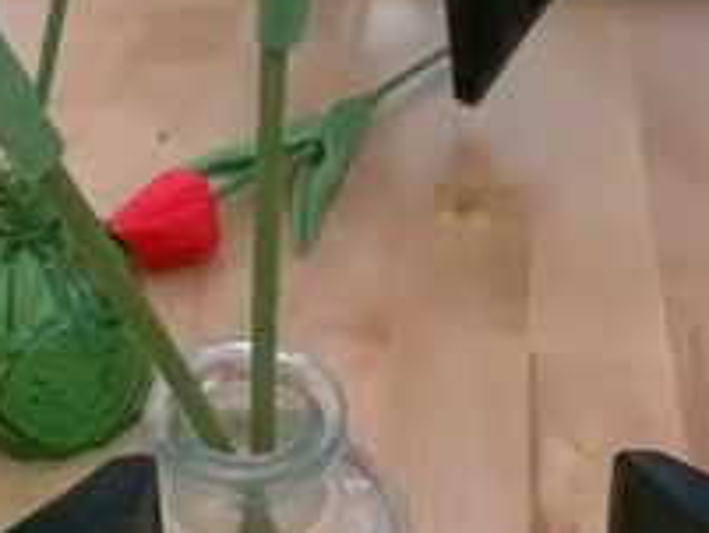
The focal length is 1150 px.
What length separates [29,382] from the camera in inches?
12.82

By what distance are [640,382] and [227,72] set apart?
253 millimetres

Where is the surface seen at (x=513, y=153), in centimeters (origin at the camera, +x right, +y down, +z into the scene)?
(6.6, -4.7, 49.2)

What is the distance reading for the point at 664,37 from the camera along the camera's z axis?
57.9 cm

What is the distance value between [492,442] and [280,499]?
0.180 m

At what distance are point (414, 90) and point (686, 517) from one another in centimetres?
45.3

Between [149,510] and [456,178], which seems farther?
[456,178]

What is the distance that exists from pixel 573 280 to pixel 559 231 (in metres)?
0.030

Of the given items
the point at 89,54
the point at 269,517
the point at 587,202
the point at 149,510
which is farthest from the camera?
the point at 89,54

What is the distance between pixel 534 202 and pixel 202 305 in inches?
5.63

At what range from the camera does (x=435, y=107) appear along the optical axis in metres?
0.520

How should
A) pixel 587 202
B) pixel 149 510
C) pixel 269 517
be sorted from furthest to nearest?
1. pixel 587 202
2. pixel 269 517
3. pixel 149 510

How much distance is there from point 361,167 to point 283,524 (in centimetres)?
30.0

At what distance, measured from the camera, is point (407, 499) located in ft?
1.111

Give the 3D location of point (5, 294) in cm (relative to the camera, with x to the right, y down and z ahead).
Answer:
(-10.1, 0.8, 32.3)

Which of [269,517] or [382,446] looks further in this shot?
[382,446]

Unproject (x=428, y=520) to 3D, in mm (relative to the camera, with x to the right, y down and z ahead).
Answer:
(21, 74, 333)

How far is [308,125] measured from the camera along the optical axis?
49.2cm

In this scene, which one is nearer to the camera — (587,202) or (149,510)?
(149,510)

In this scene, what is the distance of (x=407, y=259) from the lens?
43.2cm

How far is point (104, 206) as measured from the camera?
0.454 meters

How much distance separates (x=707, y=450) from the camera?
1.181 ft

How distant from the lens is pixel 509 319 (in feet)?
1.331
